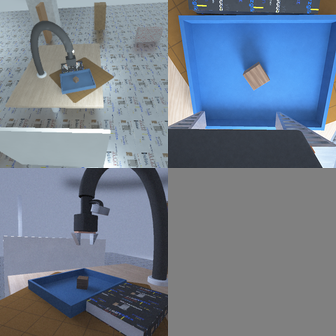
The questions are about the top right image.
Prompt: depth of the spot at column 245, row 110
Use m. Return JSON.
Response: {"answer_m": 0.289}

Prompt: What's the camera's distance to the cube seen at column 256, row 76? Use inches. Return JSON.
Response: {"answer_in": 8.9}

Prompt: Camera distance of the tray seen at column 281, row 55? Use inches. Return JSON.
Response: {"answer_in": 9.9}

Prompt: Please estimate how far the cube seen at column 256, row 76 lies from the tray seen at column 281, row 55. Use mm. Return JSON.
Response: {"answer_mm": 73}

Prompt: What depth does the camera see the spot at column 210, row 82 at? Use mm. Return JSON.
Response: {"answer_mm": 270}

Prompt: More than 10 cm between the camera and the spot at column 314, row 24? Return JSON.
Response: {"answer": true}

